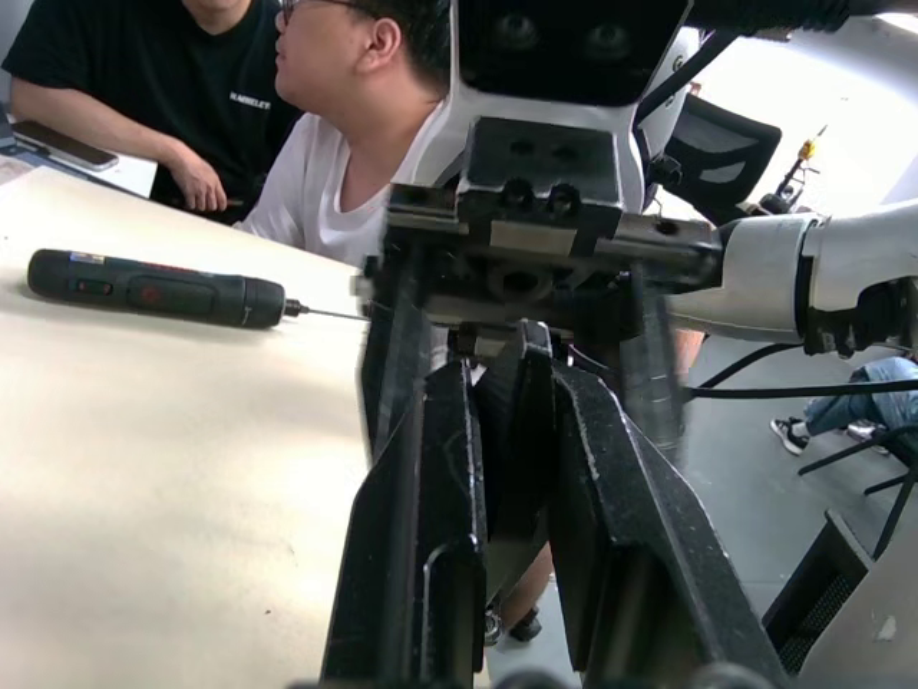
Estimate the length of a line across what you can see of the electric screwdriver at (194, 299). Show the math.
Actual size: about 3.9 cm
Opposite edges: (192, 319), (199, 271)
Size in pixels = sqrt((199 - 192)^2 + (319 - 271)^2) = 49 px
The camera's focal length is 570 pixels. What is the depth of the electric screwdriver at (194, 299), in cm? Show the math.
Distance = focal length * actual size / size in pixels = 570 * 3.9 / 49 = 45.4 cm
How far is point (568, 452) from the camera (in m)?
0.072
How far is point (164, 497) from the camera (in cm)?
29.4
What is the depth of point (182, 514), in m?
0.290
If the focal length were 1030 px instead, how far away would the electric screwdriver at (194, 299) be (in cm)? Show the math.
Distance = focal length * actual size / size in pixels = 1030 * 3.9 / 49 = 82.0 cm
